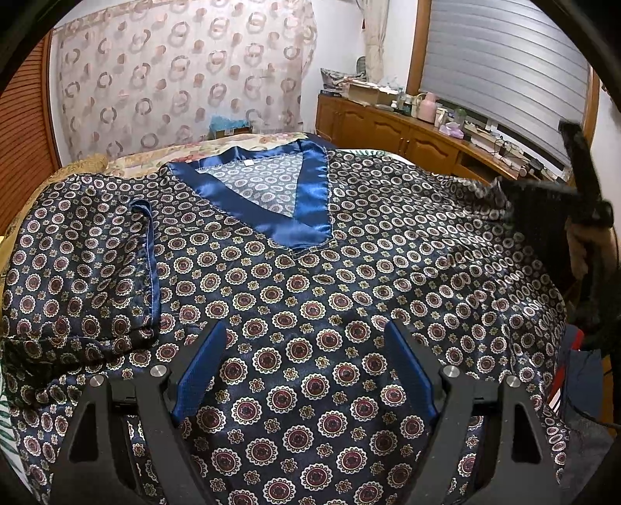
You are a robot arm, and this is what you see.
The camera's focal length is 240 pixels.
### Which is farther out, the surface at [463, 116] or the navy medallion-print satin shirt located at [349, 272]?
The surface at [463, 116].

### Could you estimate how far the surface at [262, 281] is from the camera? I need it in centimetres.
About 17.2 centimetres.

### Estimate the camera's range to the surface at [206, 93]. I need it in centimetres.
About 149.2 centimetres.

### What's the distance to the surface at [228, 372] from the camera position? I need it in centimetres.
About 11.9 centimetres.

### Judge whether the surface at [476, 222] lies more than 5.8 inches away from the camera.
Yes.

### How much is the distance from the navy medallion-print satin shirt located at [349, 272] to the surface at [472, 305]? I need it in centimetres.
About 11.7 centimetres.

